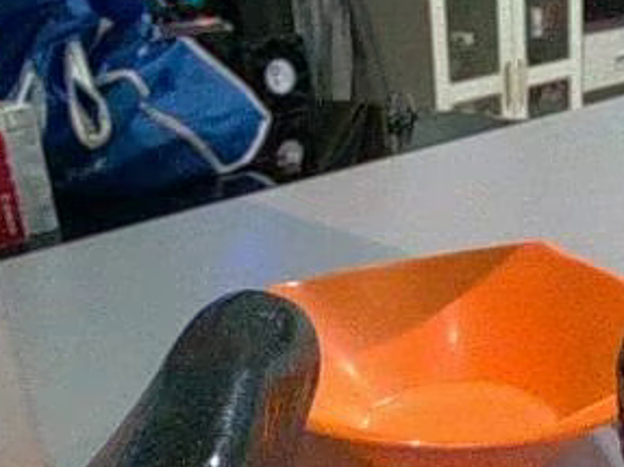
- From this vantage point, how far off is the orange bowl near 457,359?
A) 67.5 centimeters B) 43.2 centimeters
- B) 43.2 centimeters
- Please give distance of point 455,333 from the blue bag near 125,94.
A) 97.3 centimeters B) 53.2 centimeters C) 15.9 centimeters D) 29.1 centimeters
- B) 53.2 centimeters
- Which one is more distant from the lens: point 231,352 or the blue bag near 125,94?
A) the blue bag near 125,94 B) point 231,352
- A) the blue bag near 125,94
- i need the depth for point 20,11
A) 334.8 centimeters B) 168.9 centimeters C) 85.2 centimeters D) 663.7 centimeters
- C) 85.2 centimeters
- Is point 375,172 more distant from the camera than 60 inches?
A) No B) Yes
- A) No
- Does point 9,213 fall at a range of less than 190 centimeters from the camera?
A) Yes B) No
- A) Yes
